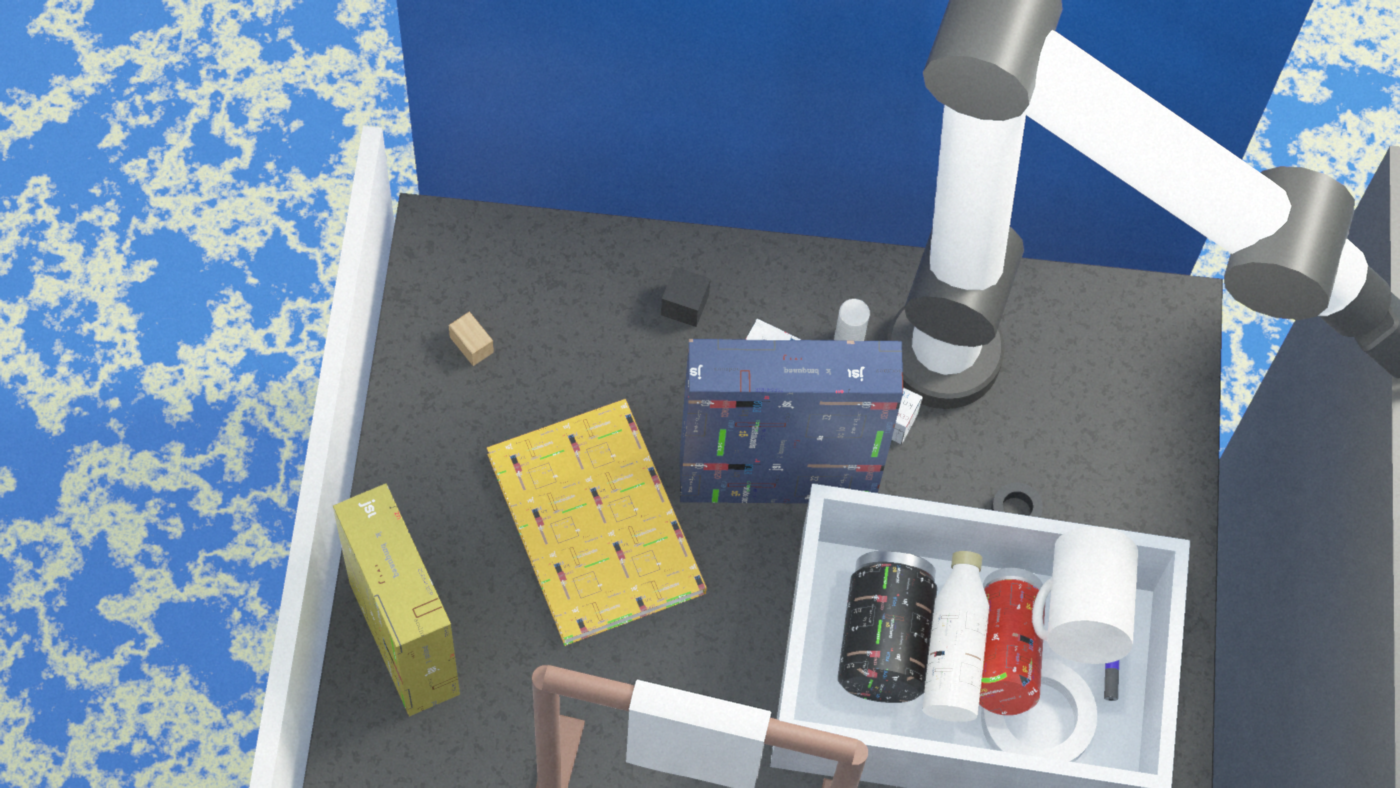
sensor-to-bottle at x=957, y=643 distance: 2.7 metres
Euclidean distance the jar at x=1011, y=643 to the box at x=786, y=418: 0.3 metres
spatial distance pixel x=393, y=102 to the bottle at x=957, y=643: 1.6 metres
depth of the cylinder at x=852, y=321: 2.9 metres
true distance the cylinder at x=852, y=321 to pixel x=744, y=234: 0.2 metres
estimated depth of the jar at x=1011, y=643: 2.7 metres
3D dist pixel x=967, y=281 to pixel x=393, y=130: 1.4 metres
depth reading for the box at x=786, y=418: 2.6 metres
